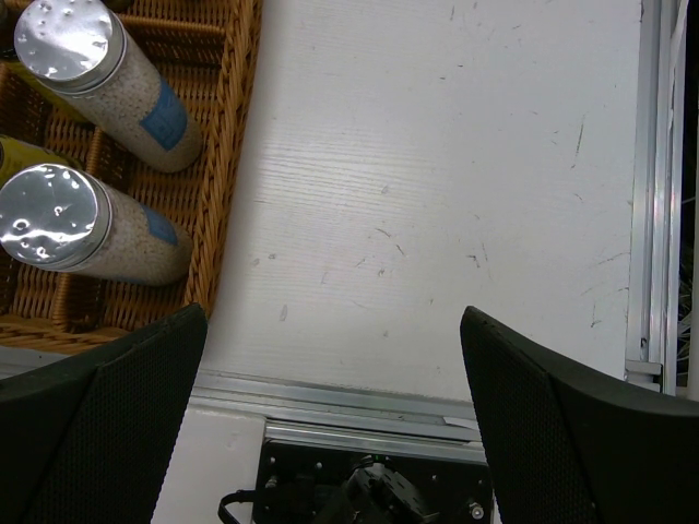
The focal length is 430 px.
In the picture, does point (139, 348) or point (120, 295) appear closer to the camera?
point (139, 348)

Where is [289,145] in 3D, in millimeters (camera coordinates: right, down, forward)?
(-55, -113, 393)

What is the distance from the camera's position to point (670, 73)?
412 mm

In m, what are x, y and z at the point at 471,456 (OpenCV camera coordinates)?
(0.106, 0.165, 0.371)

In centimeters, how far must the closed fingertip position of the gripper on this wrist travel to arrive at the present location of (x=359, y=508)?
15.0

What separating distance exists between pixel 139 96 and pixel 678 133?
47.2 centimetres

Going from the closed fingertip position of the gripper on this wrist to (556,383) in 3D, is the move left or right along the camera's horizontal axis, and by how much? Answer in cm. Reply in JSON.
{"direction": "right", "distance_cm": 4.6}

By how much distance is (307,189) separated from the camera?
1.278 ft

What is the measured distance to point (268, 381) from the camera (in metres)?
0.37

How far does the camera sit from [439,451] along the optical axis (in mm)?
371

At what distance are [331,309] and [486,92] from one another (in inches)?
9.88

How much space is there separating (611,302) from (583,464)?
1.210ft

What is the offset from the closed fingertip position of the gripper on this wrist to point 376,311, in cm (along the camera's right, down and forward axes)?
(3.0, 2.2, 23.0)

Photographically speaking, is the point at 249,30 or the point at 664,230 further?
the point at 664,230

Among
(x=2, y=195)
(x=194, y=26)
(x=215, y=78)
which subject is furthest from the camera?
(x=215, y=78)

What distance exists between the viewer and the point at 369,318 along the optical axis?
14.91 inches

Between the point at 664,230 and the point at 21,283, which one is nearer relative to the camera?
the point at 21,283

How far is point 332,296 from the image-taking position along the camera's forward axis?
1.247ft

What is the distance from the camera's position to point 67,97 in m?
0.25

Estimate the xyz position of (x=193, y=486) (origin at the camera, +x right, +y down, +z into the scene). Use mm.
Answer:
(-132, 184, 357)

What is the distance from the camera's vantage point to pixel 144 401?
0.11 meters

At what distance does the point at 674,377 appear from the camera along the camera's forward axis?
39.0 cm

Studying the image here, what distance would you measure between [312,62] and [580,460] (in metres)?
0.41

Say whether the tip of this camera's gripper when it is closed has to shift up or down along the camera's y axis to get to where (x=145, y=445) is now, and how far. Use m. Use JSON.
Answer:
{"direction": "down", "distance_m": 0.028}

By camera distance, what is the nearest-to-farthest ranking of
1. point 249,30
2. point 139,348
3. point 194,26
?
point 139,348
point 194,26
point 249,30

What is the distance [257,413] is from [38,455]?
1.031 feet

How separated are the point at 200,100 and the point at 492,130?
0.892ft
